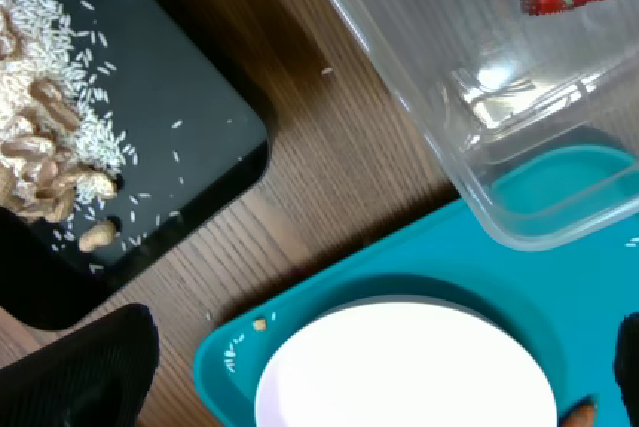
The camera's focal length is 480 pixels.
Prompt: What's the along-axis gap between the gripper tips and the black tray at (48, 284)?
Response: 14.8 cm

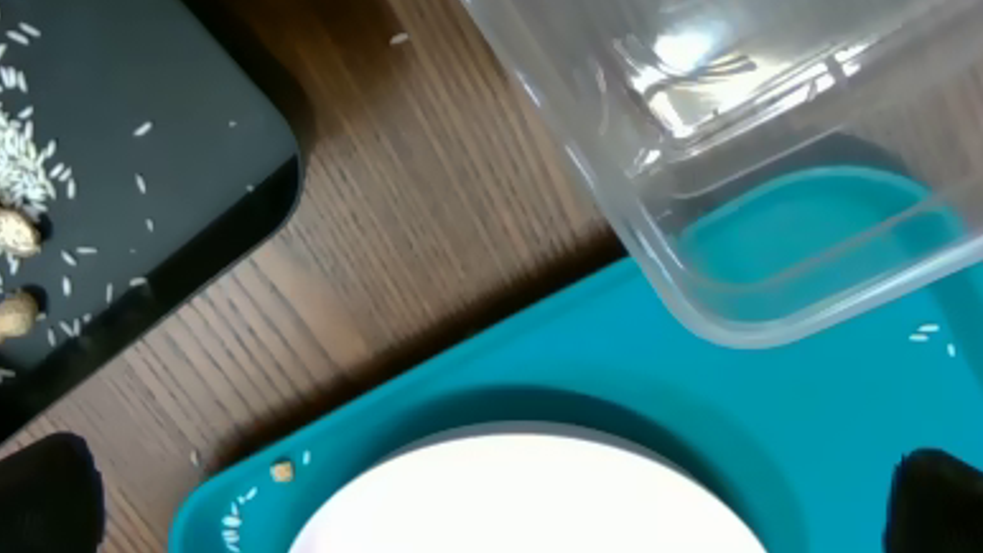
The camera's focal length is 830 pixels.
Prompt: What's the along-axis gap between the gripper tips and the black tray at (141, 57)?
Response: 17.4 cm

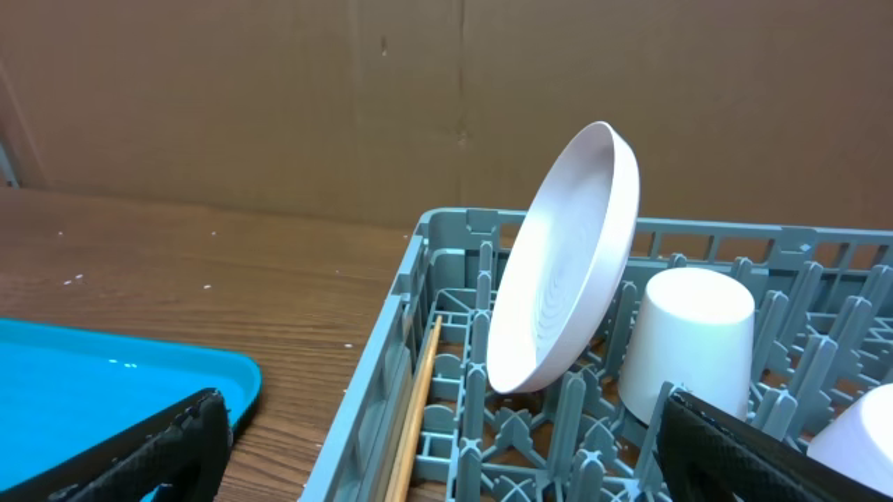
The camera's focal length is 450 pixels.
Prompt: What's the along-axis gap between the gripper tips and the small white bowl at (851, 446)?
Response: 8.8 cm

